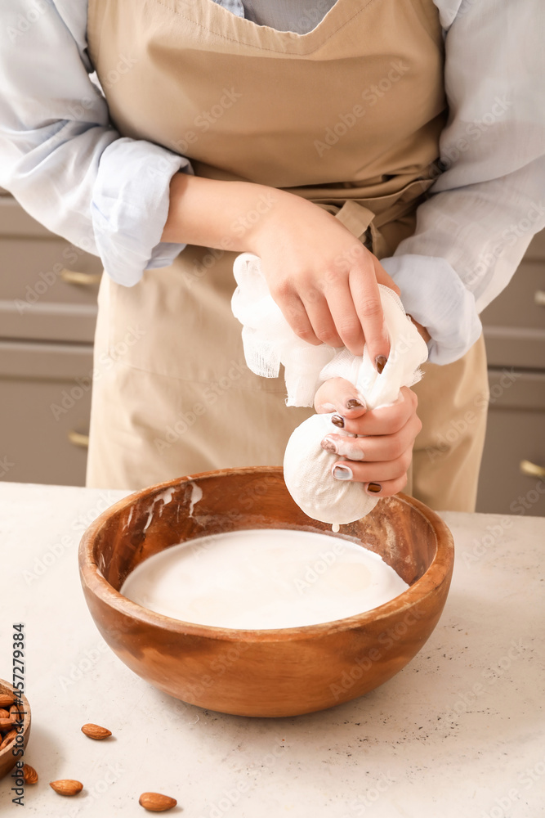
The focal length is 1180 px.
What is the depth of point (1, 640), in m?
0.944
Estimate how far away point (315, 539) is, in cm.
104.6
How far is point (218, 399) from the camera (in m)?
1.270
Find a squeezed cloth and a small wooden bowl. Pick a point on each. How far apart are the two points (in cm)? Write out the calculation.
Squeezed cloth: at (310, 378), depth ≈ 100.5 cm
Small wooden bowl: at (261, 653), depth ≈ 79.0 cm
Offset in the image plane ≈ 19.3 cm
Depth offset = 100.5 − 79.0 = 21.5 cm
Total distance = √(offset in the image plane² + depth offset²) = √(19.3² + 21.5²) = 28.9 cm
